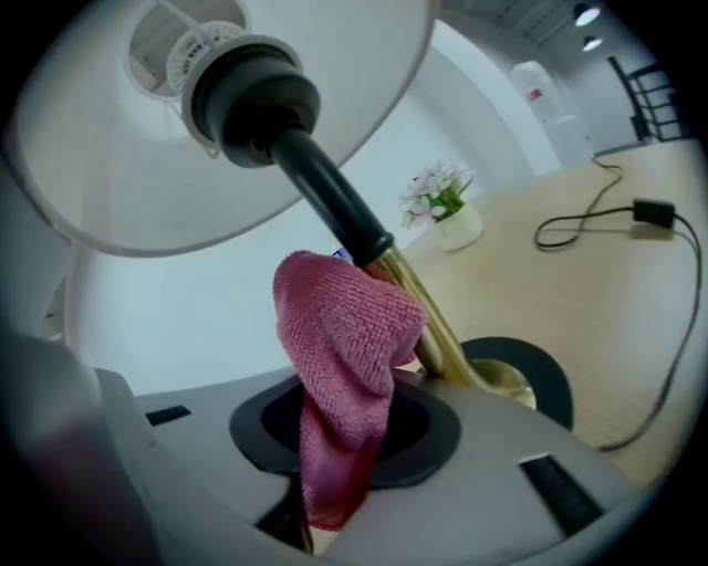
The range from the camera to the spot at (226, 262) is 65cm.
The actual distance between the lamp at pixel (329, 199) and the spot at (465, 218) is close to 40cm.
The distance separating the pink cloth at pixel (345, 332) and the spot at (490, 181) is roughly 125cm.
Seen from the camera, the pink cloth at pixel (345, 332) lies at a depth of 6cm.
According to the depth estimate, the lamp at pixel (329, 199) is 6cm from the camera.
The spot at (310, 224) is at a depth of 67cm.
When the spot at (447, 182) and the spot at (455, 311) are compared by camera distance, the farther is the spot at (447, 182).
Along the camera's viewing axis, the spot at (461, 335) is 17cm out.
